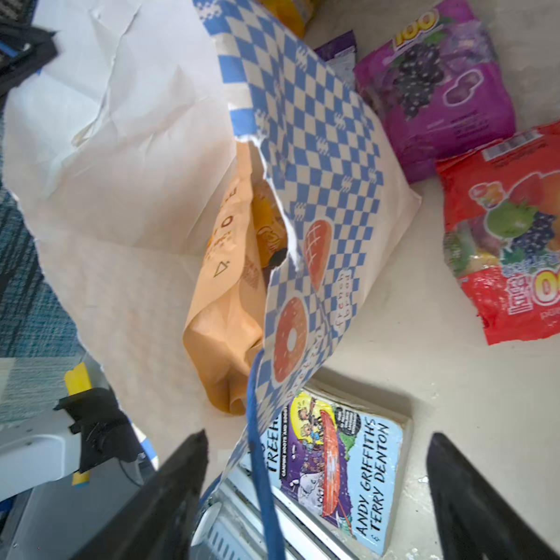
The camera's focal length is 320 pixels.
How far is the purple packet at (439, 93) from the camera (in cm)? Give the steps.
True size ≈ 14.7 cm
Edges: (404, 28), (470, 149)
Apparent size = √((470 − 404)² + (149 − 28)²) = 138 px
Depth = focal length × true size / apparent size = 320 × 14.7 / 138 = 34.1 cm
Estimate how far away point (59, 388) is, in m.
0.666
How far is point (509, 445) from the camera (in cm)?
29.4
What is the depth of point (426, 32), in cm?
33.2
